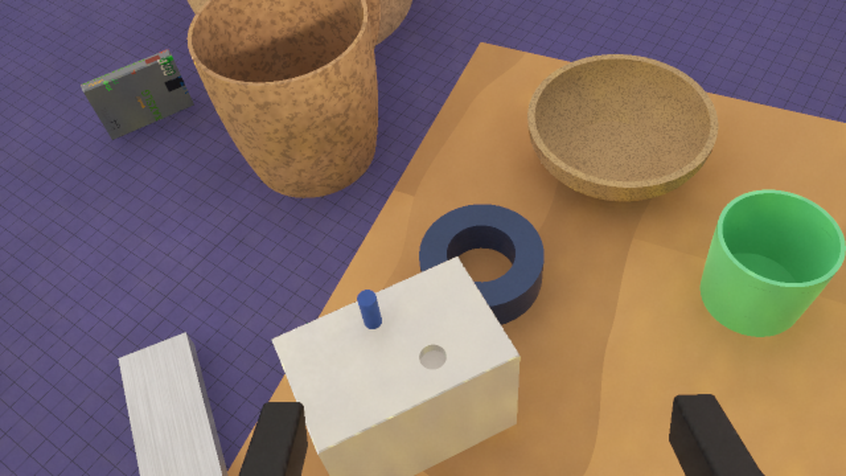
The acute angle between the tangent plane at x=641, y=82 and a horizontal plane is 65°.
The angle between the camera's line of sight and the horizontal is 54°.
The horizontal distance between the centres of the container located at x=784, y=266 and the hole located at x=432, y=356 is 15 centimeters.
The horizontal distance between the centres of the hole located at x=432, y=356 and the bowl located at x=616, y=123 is 17 centimeters.
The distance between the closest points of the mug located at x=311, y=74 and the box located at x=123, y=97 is 5 centimeters.
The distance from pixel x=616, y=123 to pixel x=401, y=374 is 21 centimeters.
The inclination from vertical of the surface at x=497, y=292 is 90°.
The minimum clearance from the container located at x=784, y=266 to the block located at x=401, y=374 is 10 centimeters.
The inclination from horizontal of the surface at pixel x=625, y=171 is 0°.
